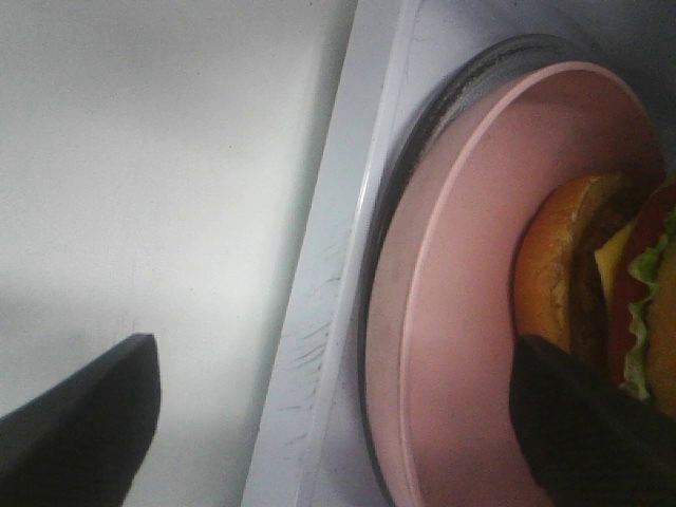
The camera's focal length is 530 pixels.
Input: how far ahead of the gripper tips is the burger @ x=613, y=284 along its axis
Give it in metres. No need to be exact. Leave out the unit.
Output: 0.07
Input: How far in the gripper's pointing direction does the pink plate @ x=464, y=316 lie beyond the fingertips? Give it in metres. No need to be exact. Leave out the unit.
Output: 0.09
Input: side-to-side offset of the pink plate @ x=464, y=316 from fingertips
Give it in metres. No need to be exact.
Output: right: 0.05
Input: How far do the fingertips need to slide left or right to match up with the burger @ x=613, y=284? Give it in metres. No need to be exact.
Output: right: 0.10
